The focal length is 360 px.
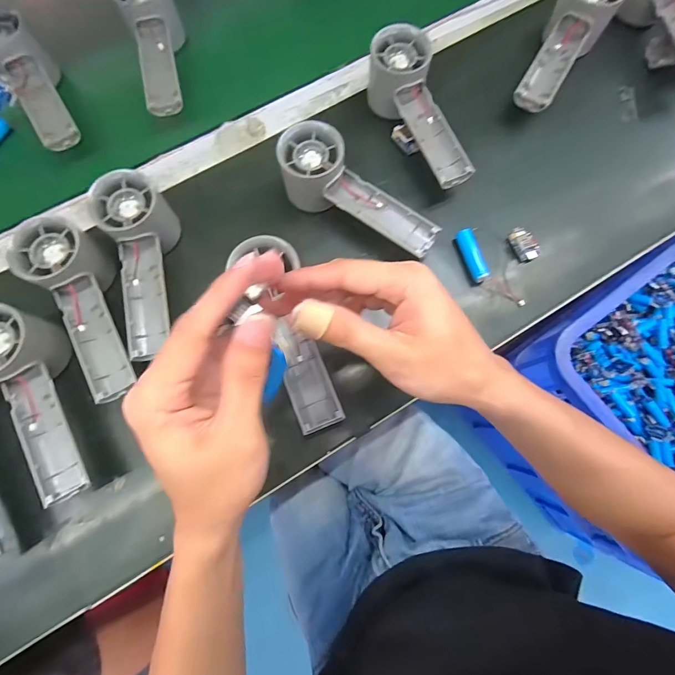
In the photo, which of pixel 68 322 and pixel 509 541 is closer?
pixel 68 322

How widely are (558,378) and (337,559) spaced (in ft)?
1.12

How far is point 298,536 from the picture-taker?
0.43 metres

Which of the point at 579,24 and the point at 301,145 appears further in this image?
the point at 579,24

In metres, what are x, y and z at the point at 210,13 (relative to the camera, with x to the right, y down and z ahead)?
(-0.147, -0.376, 0.416)

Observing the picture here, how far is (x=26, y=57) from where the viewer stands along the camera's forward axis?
360 millimetres

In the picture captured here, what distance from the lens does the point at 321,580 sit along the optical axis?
0.40 m

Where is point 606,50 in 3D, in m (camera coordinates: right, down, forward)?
(0.303, -0.324, 0.404)

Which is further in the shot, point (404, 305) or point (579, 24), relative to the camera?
point (579, 24)

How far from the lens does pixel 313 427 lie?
28.4cm

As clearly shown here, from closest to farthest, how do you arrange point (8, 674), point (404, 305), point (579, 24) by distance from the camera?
point (404, 305) < point (579, 24) < point (8, 674)

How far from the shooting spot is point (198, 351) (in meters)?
0.16

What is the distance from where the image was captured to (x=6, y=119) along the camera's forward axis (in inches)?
14.50

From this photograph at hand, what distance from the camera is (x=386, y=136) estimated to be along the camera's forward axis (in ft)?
1.24

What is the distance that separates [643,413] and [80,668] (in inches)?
36.24

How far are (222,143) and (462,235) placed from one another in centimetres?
26.5

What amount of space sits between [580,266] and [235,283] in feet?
1.35

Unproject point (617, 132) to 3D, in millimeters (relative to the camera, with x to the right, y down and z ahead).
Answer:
(304, -223, 390)

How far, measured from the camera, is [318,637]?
38.3 centimetres

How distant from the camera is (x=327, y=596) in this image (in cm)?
39.0

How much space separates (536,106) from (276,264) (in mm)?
334

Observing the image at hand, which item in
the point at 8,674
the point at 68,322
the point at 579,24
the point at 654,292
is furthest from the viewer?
the point at 654,292

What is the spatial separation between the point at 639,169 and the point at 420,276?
14.62 inches
